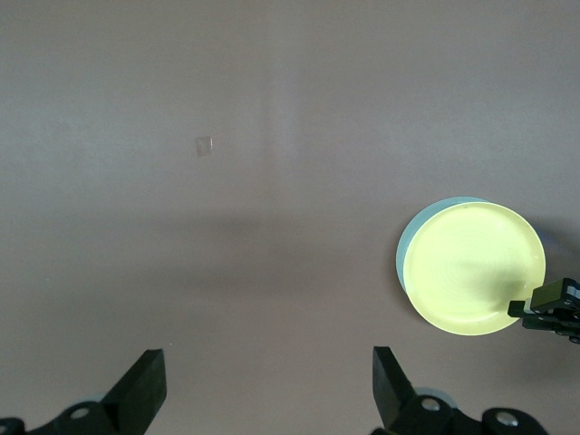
**From the wrist camera view, how far is the yellow plate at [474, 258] from the fingertips?**
416 mm

